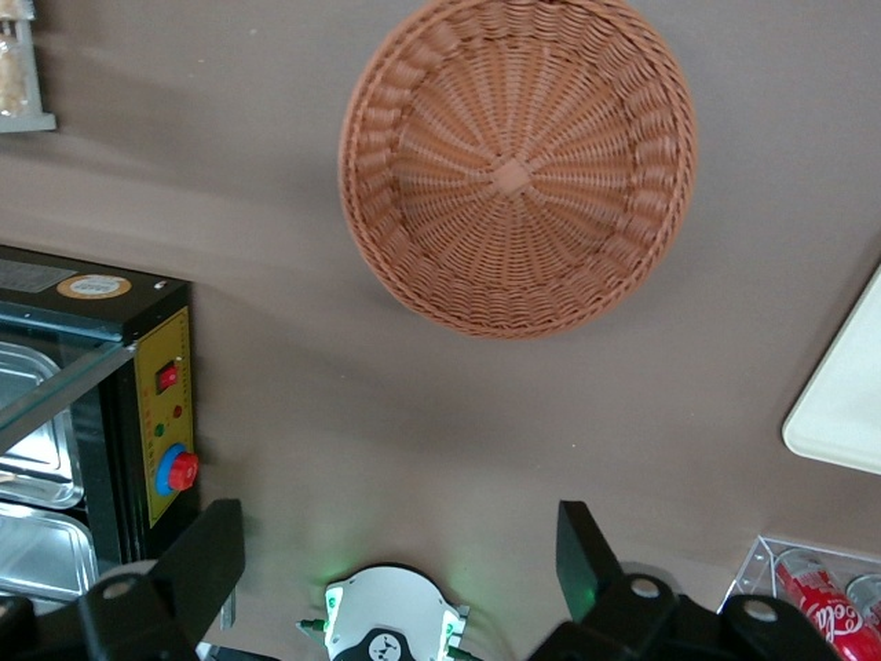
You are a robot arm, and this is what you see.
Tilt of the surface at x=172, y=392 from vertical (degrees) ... 0°
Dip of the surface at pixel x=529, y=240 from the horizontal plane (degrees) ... 1°
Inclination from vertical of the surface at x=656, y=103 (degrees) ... 32°
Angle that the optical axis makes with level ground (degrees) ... 65°
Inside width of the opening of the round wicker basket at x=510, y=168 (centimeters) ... 28cm
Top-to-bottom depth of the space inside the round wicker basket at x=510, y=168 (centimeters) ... 5cm
